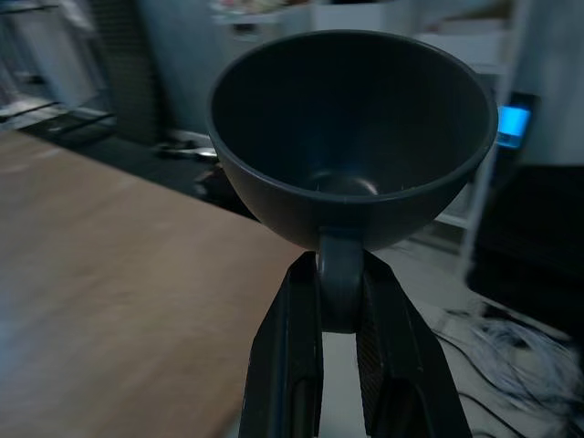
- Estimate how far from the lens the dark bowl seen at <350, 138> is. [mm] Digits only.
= 165
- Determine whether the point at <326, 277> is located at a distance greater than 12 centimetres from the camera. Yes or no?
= no
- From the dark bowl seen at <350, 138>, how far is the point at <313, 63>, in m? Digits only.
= 0.036
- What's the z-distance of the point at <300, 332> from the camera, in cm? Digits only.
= 7.0
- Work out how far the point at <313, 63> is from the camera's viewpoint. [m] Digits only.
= 0.149
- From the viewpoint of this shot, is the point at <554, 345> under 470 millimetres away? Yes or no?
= no
